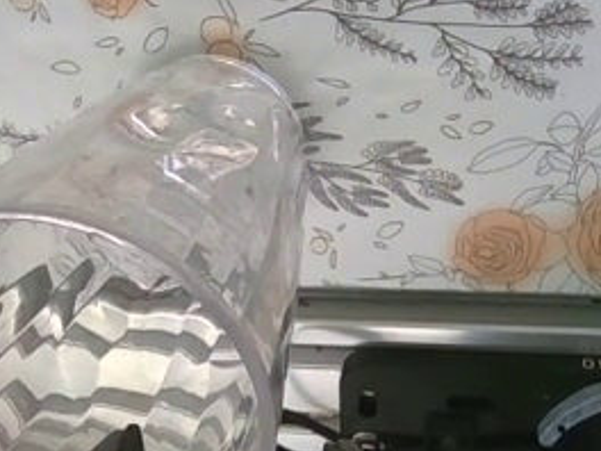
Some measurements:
### Ranking point 301,10 and point 306,301 by distance from the camera, which comes out farther?
Point 306,301.

### Guess how far point 124,55 is from the lens. Use cm.
27.8 centimetres.

### what depth is point 511,212 at
Use cm.
28.4 centimetres.

### Range to point 488,397, in cm?
30.7 centimetres.

### Check whether the distance from the camera to point 435,365 is below 17 centimetres. Write 1 for yes and 0 for no.
0

### What's the depth of point 160,67 in this frame, in cm?
27.8 centimetres.

### What's the 3D distance point 160,67 to point 435,365, in cm?
13.3 centimetres.

